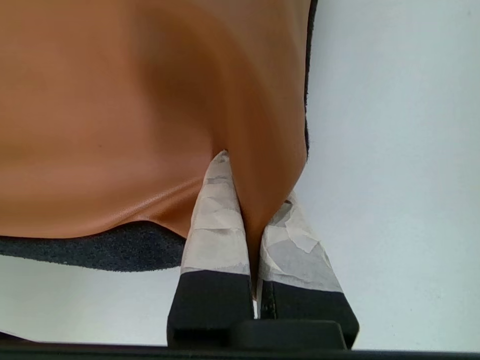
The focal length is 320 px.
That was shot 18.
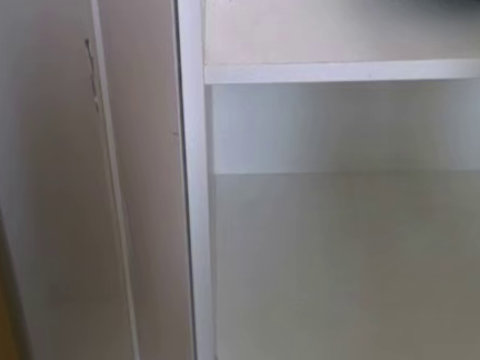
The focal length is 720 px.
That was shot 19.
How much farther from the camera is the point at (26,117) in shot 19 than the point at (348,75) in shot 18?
0.245m
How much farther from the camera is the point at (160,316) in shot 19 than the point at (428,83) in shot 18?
0.374m
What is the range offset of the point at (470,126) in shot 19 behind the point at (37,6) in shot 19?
about 0.706m
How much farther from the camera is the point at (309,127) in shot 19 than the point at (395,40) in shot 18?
0.897m
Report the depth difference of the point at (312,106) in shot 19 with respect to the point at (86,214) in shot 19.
about 0.584m
